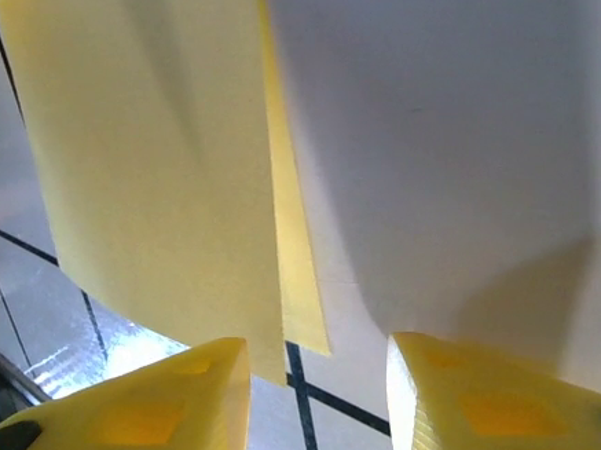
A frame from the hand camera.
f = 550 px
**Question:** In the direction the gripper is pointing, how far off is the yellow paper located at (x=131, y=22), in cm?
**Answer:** Measured along the approach axis, the fingertips are short of the yellow paper located at (x=131, y=22) by 4.4cm.

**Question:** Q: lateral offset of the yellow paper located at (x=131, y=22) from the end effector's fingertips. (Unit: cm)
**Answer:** The side-to-side move that centers the gripper on the yellow paper located at (x=131, y=22) is 3.7cm left.

